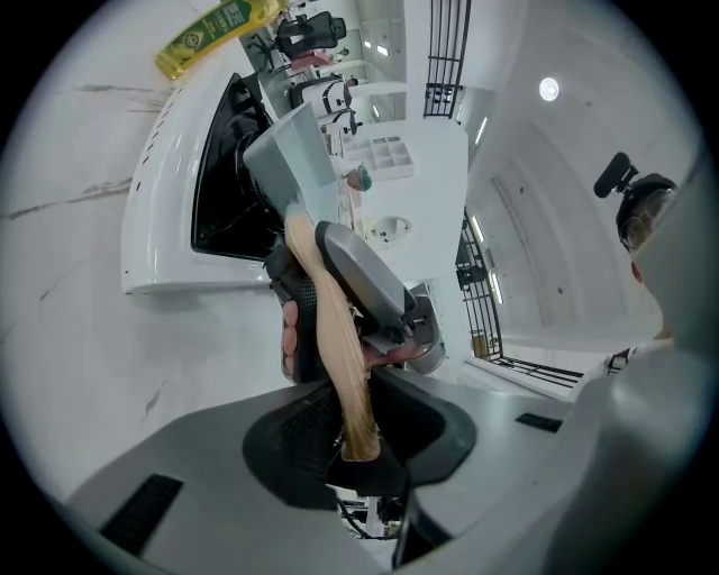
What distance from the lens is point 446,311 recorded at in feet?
12.140

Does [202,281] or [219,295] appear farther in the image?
[219,295]

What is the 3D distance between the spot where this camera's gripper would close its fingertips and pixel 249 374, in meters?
0.203

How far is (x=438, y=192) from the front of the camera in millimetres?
2590

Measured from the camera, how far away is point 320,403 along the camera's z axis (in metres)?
0.076

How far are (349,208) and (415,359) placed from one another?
90.99 inches

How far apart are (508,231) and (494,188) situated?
4.971 feet

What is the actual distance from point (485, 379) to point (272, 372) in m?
3.590

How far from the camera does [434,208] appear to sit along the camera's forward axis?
258.3 cm

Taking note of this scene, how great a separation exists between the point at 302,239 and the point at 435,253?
2.819m

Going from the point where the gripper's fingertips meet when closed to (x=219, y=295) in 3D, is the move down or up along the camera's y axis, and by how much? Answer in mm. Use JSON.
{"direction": "up", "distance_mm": 42}

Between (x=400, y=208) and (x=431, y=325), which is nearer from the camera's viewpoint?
(x=431, y=325)

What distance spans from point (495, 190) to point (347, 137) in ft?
15.812

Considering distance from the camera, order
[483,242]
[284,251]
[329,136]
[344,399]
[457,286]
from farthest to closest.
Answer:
1. [483,242]
2. [457,286]
3. [329,136]
4. [284,251]
5. [344,399]

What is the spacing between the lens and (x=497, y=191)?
4127mm

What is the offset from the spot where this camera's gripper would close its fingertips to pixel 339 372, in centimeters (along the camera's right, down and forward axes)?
(-1.9, -0.4, -1.8)

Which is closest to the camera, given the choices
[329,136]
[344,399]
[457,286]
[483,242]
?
[344,399]

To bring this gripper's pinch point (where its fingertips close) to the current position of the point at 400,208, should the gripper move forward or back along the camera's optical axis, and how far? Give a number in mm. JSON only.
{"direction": "forward", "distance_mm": 2525}

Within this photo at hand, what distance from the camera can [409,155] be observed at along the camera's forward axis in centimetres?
256.4

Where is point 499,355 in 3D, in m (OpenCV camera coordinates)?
(3.580, 1.769, 3.448)

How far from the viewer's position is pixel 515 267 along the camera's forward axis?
4.089 meters

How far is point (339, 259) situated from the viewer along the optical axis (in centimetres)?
10.3

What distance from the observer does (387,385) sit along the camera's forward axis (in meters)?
0.083

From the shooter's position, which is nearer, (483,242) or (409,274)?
(409,274)

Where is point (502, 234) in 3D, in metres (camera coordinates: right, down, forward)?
(4.572, -1.683, 4.351)

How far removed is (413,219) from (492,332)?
11.549ft

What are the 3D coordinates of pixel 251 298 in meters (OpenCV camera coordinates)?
(-0.169, 0.018, 0.238)
